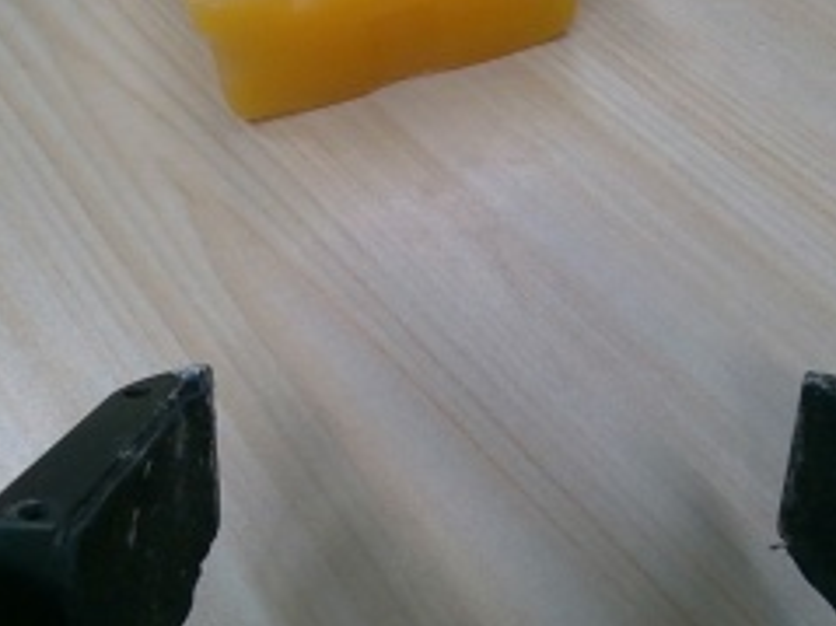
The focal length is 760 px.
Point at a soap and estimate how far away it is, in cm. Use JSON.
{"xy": [330, 12], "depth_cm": 13.1}
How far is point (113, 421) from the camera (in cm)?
7.7
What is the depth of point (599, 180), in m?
0.139
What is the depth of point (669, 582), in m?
0.112
